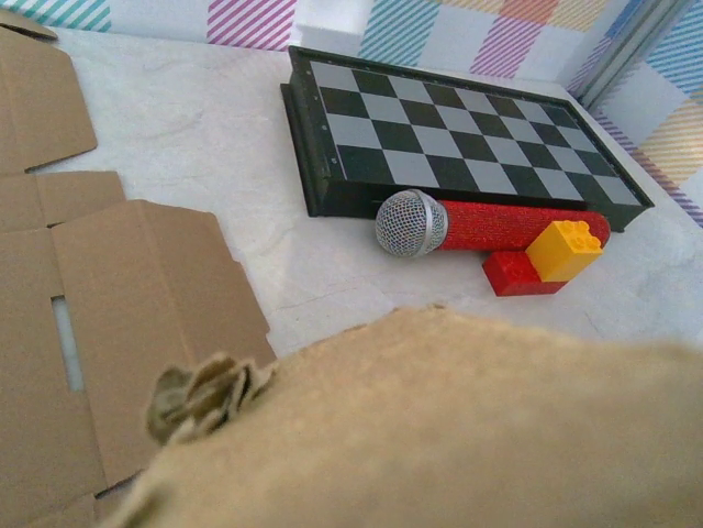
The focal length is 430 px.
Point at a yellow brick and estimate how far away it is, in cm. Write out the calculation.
Location: (560, 253)
Opposite edges: (537, 271), (588, 228)
Size in pixels = √((588 - 537)² + (271 - 228)²) = 67 px
True size ≈ 5.0 cm
Depth = focal length × true size / size in pixels = 430 × 5.0 / 67 = 32.1 cm
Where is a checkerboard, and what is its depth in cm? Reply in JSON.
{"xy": [401, 129], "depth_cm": 37.7}
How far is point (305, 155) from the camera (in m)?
0.359
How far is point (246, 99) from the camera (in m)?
0.403
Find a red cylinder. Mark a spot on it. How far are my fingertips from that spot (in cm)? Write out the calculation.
Where the fingertips would meet: pixel (348, 428), depth ≈ 9.3 cm
Red cylinder: pixel (479, 226), depth ≈ 33.4 cm
Forward = object depth - fingertip depth = 33.4 - 9.3 = 24.1 cm
Right of the fingertips ≈ 10.3 cm
Down from the fingertips ≈ -6.6 cm
Total distance = √(forward² + right² + down²) = √(24.1² + 10.3² + (-6.6)²) = 27.0 cm
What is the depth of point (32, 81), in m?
0.326
